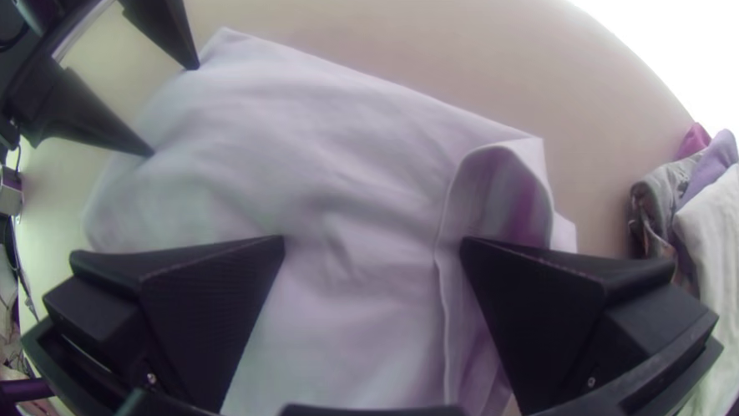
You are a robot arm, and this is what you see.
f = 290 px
Prompt: How far away does pixel [310, 232] sit from the point where this was shot in cm? Just the number.
Response: 11.4

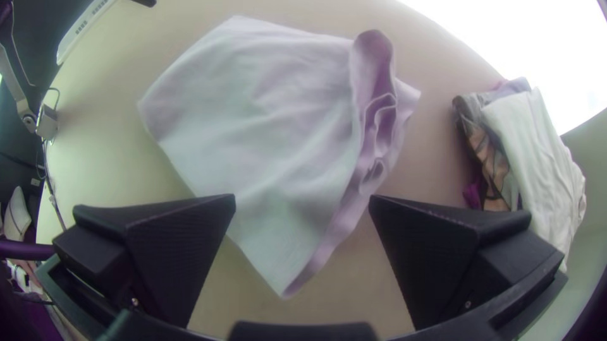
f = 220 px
Prompt: How far away does pixel [446, 159] sit from the point where this was shot in cm? Just the number.
Response: 24.0

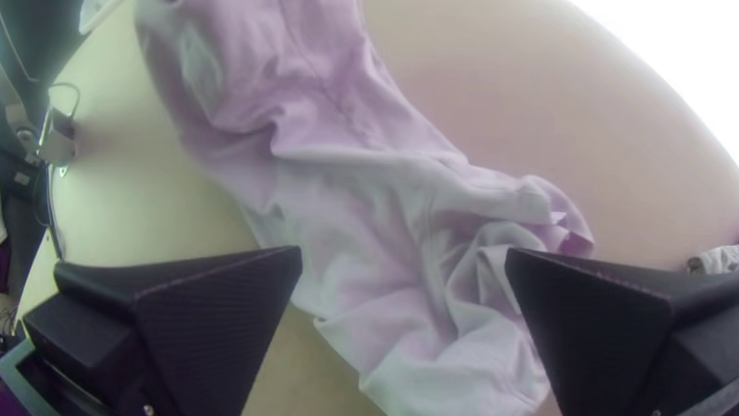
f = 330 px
Prompt: How far away does pixel [376, 187] sit from the point where this was shot in cm? Just the number.
Response: 21.6

